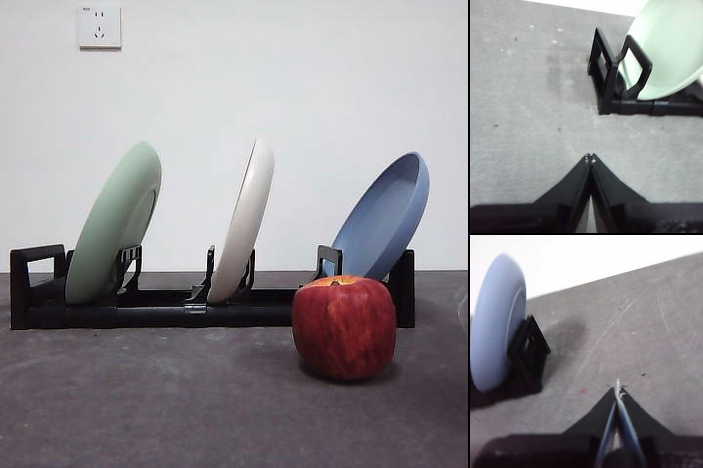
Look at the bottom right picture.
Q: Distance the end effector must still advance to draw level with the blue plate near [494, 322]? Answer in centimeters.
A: Roughly 12.7 centimeters ahead of the tips.
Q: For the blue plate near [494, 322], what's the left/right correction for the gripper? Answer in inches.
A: That's 5.4 inches to the left.
